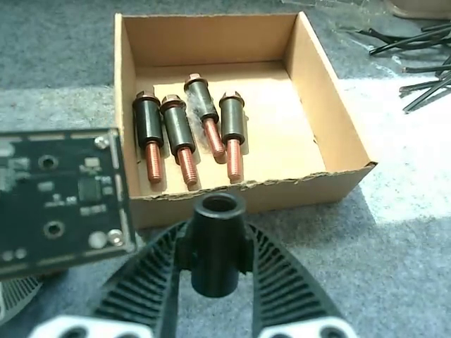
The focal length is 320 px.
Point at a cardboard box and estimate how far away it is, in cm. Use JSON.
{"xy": [306, 156], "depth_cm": 25.3}
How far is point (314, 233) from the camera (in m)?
0.220
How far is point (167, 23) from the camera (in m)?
0.252
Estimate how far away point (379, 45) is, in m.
0.343
